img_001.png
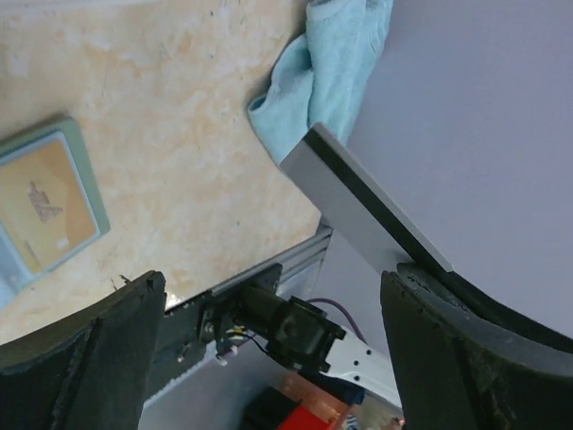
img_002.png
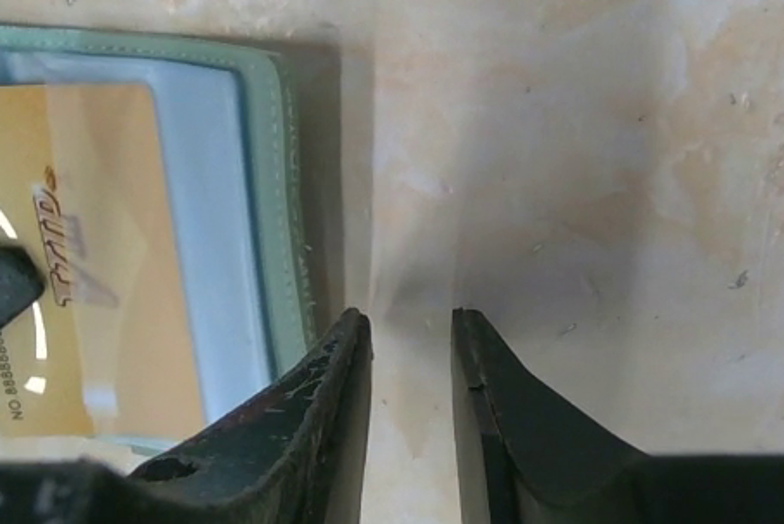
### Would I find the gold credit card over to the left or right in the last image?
Left.

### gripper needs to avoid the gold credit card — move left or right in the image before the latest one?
Right.

